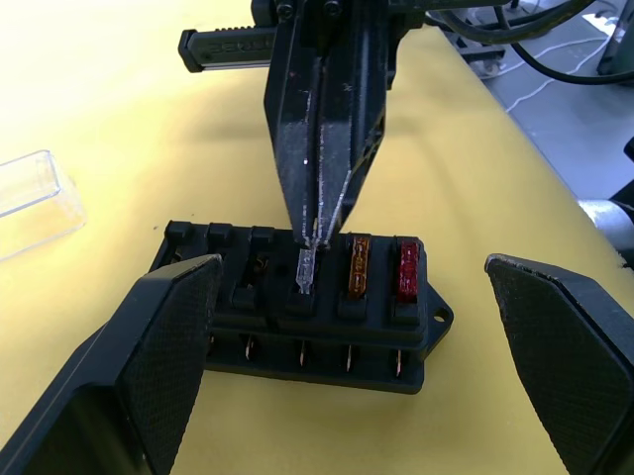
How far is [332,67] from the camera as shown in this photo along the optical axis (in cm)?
10.9

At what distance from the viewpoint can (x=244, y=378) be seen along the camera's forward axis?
13.1 centimetres

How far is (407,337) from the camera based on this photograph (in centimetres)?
11.2

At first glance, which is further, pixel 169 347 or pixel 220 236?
pixel 220 236

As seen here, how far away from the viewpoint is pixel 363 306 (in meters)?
0.114

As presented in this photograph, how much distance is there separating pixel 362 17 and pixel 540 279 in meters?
0.088

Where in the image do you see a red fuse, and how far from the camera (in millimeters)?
[406, 273], 118 millimeters

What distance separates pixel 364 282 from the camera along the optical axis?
0.383 ft

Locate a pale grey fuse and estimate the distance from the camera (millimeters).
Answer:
(307,268), 116 millimeters

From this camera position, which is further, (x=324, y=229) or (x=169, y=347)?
(x=324, y=229)

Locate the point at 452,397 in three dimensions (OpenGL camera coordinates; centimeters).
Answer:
(4.3, -5.0, -12.1)

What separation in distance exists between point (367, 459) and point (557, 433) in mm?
57

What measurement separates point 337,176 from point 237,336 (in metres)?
0.062

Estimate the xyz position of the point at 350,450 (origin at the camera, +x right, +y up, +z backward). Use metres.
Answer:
(0.010, -0.063, -0.114)

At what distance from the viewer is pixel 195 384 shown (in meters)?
0.083

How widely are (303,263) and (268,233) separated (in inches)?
0.84

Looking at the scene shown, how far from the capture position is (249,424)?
0.397 feet

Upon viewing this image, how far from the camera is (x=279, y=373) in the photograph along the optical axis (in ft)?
0.410

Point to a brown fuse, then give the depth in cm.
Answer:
(358, 264), 12.2 cm
